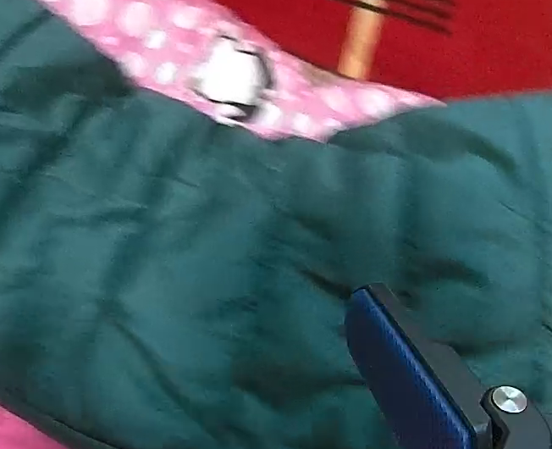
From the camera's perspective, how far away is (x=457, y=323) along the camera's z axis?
0.461 feet

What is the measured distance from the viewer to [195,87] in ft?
0.830

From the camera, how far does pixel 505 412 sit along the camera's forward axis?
81 mm

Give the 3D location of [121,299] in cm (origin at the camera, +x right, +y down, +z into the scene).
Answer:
(-4.8, 2.4, 15.9)

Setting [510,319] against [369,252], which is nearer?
[510,319]

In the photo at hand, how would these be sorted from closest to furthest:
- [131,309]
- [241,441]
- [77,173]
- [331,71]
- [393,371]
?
[393,371]
[241,441]
[131,309]
[77,173]
[331,71]

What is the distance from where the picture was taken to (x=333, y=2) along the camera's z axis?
28.2 cm

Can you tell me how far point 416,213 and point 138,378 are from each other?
9.7cm

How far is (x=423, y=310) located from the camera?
0.477 ft

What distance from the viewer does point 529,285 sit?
5.53 inches

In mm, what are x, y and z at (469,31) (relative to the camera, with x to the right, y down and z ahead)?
(116, -102, 270)

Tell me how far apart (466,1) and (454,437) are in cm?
25.5

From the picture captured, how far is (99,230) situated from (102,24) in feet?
0.395

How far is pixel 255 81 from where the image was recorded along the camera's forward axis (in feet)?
0.866

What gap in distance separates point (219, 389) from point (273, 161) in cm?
9.8

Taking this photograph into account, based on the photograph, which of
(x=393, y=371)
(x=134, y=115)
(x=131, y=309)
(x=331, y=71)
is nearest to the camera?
(x=393, y=371)

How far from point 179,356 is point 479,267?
91mm

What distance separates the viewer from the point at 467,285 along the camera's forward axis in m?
0.144

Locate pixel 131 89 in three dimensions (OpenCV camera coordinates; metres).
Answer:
(-0.064, -0.061, 0.222)

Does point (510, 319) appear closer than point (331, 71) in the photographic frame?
Yes

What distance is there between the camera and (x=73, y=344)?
147 millimetres

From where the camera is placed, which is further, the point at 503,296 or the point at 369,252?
the point at 369,252

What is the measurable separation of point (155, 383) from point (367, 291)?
68 millimetres
